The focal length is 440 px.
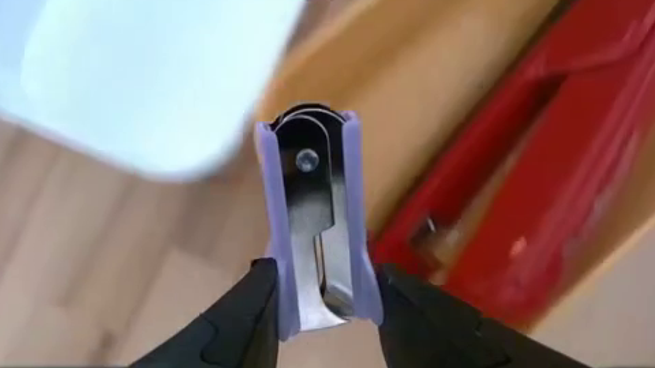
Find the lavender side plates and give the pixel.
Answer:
(287, 285)

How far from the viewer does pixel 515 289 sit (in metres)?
0.168

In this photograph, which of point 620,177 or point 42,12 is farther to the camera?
point 42,12

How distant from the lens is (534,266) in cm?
17.0

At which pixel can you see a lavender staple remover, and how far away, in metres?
[318,217], 0.107 metres

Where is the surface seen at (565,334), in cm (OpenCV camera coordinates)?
(12.4, 7.9, 23.7)

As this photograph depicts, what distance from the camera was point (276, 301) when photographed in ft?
0.295

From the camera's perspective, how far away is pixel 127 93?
0.720 ft

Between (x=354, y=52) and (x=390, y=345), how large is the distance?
12.5cm

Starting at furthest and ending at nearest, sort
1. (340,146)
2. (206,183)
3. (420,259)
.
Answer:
(206,183) > (420,259) > (340,146)

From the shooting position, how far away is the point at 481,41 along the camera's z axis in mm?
241

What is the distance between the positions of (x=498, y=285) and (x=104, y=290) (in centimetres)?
18.1

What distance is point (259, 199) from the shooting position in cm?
22.3

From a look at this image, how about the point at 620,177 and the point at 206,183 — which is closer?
the point at 620,177

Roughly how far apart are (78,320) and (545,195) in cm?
21.9

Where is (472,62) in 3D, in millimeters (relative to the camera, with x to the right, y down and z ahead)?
(75, -63, 240)

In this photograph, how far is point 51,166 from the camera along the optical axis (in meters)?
0.212

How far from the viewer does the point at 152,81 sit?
0.222 meters

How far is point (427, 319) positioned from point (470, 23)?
20.5 cm
